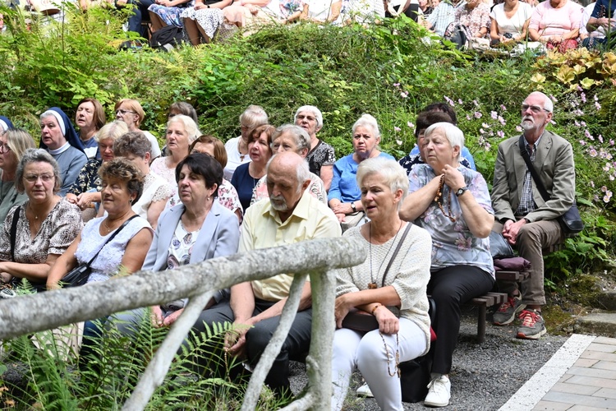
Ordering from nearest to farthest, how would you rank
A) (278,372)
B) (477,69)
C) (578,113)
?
(278,372) < (578,113) < (477,69)

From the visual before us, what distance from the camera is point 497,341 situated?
20.5 ft

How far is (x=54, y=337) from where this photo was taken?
326 centimetres

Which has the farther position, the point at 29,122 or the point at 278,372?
the point at 29,122

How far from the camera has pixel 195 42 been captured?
1341cm

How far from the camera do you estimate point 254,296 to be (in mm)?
5086

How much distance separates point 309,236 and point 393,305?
0.70 meters

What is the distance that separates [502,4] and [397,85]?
133 inches

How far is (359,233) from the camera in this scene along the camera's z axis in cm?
496

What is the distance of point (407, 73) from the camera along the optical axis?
10.3 metres

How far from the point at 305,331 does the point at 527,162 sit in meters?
3.12

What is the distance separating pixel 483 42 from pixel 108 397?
31.9 ft

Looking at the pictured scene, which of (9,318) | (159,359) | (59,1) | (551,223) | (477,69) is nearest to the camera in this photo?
(9,318)

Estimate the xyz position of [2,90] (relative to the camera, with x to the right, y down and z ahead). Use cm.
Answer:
(-396, -148, 1057)

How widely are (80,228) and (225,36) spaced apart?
721 cm

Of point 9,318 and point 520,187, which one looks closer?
point 9,318

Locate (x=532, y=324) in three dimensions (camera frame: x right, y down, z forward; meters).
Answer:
(1.76, 0.93, 6.38)

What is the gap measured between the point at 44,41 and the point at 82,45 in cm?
65

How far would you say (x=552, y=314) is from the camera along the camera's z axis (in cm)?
686

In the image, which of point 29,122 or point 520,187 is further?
point 29,122

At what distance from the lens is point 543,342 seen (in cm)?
628

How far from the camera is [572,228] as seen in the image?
22.0ft

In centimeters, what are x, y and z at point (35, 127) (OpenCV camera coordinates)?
(-333, -95, 999)
